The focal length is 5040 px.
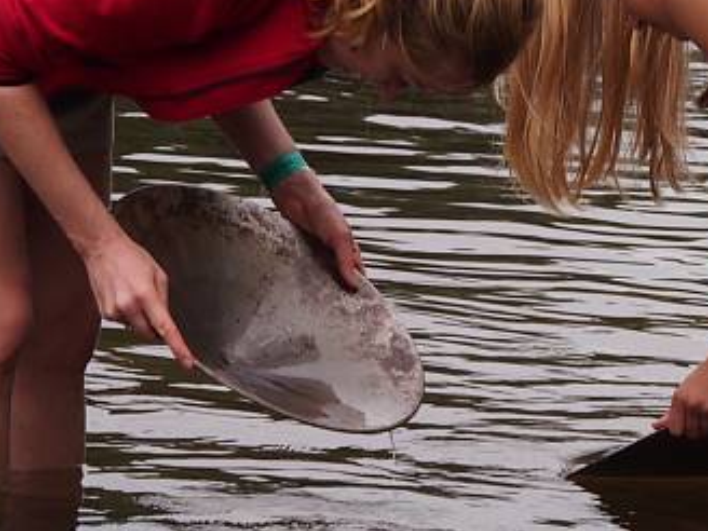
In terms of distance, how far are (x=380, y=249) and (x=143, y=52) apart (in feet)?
14.8

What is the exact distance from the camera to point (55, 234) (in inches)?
344

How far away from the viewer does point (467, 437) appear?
10102mm

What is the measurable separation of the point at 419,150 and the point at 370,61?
6355 mm

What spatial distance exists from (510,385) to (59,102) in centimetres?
263

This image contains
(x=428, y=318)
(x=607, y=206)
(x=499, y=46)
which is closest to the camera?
(x=499, y=46)

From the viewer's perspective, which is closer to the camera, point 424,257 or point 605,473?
point 605,473

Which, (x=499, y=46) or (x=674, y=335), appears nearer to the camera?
(x=499, y=46)

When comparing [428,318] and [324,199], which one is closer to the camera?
[324,199]

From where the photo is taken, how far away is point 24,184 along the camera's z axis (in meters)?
8.35

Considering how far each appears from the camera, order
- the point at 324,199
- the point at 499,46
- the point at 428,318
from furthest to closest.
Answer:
the point at 428,318, the point at 324,199, the point at 499,46

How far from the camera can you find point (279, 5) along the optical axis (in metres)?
7.83

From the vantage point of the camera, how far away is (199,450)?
9.84m

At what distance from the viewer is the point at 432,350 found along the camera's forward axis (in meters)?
11.0

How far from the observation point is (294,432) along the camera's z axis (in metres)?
10.2

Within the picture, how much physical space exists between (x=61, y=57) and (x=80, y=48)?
0.34ft

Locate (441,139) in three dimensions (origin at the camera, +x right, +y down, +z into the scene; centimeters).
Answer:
(25, -36, 1450)

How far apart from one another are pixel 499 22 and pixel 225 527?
1.65m

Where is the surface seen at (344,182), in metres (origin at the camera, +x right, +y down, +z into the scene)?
(-0.03, -0.22, 13.29)

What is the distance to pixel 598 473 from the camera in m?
9.83

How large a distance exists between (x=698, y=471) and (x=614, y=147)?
1127mm

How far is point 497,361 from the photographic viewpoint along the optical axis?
1097 cm

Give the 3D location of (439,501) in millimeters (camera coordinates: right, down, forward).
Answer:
(160, 443, 9465)
